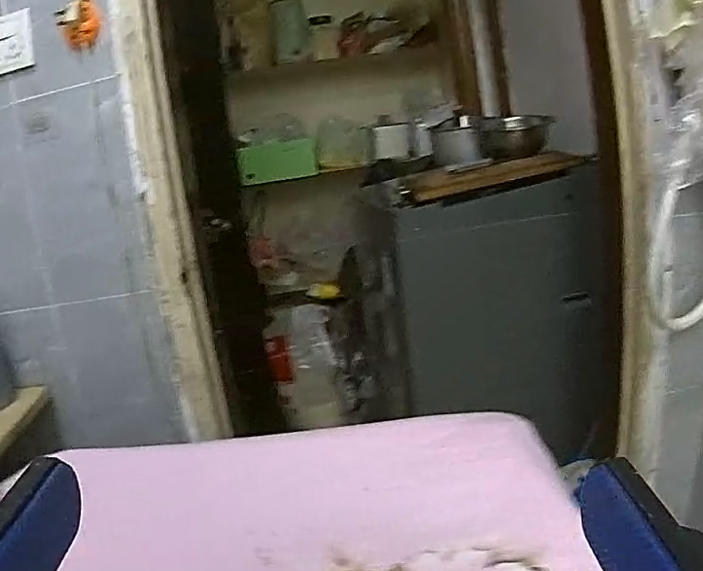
Question: the depth at the spot at [397, 402], in feet?
Answer: 5.0 ft

Question: Which of the spot at [329, 547] or the spot at [332, 90] is the shorter distance from the camera?
Answer: the spot at [329, 547]

Question: Work out how far the spot at [204, 422] is from the camera's viewpoint. In feet, please.
Answer: 2.8 ft

Question: The spot at [223, 282] vs the spot at [110, 250]: is the first one farther from the camera? Answer yes or no.
Answer: yes

Question: So how far away from us is the spot at [460, 103] in this picture, in feet?
Answer: 6.3 ft

